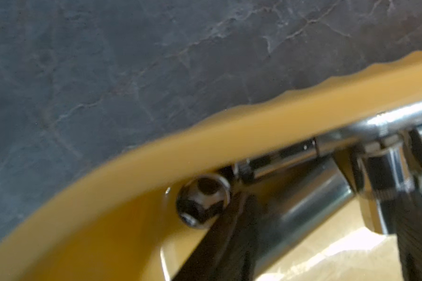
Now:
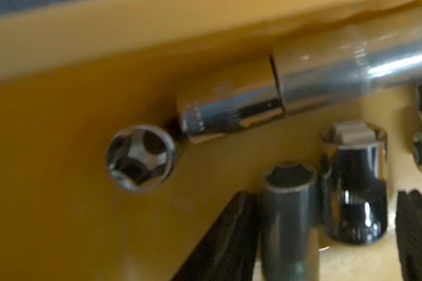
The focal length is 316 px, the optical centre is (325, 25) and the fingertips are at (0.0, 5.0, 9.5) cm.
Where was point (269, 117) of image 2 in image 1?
[305, 157]
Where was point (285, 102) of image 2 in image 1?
[319, 145]
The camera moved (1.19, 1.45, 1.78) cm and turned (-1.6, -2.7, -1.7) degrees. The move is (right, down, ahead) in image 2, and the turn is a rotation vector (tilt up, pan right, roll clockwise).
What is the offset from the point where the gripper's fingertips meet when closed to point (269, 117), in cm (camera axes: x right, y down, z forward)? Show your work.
Match in image 1: (305, 157)
Lens distortion: small
Corrected for the turn = (305, 157) rotated by (1.6, 2.7, 1.7) degrees = (316, 146)
Disparity in x = 316 − 269 = 47 px
Pixels from centre = 316 − 325 = -9 px
Depth = (focal length × move right − pixels from centre × move ahead) ÷ disparity = (316 × 1.19 − (-9) × 1.78) ÷ 47 = (376.04 − (-16.02)) ÷ 47 = 392.06 ÷ 47 = 8.3 cm
Right of the camera = (x − centre x) × depth ÷ focal length = (269 − 325) × 8.3 ÷ 316 = -1.5 cm
Down from the camera = (y − centre y) × depth ÷ focal length = (117 − 25) × 8.3 ÷ 316 = 2.4 cm
From the fingertips = (right, down, depth) − fingertips = (-1.5, 2.4, 8.3) − (0.0, 5.0, 9.5) = (-1.5, -2.6, -1.2) cm
Would the fingertips close on that exact spot? no
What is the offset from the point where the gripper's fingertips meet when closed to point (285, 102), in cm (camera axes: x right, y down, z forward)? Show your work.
Match in image 1: (319, 145)
Lens distortion: small
Corrected for the turn = (319, 145) rotated by (1.6, 2.7, 1.7) degrees = (330, 135)
Disparity in x = 330 − 285 = 45 px
Pixels from centre = 330 − 325 = 5 px
Depth = (focal length × move right − pixels from centre × move ahead) ÷ disparity = (316 × 1.19 − 5 × 1.78) ÷ 45 = (376.04 − 8.9) ÷ 45 = 367.14 ÷ 45 = 8.2 cm
Right of the camera = (x − centre x) × depth ÷ focal length = (285 − 325) × 8.2 ÷ 316 = -1.0 cm
Down from the camera = (y − centre y) × depth ÷ focal length = (102 − 25) × 8.2 ÷ 316 = 2.0 cm
From the fingertips = (right, down, depth) − fingertips = (-1.0, 2.0, 8.2) − (0.0, 5.0, 9.5) = (-1.0, -3.0, -1.3) cm
Would the fingertips close on that exact spot? no
